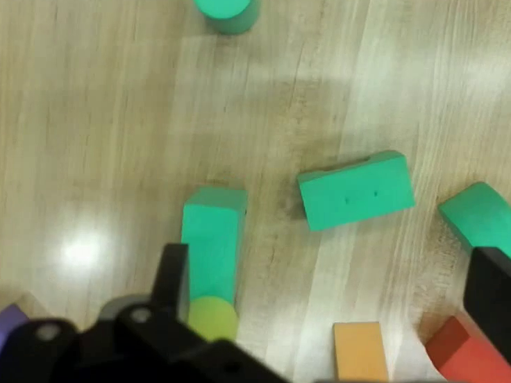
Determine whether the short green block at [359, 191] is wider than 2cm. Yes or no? Yes.
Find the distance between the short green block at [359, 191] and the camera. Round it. About 36cm from the camera.
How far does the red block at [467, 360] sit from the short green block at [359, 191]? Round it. 15cm
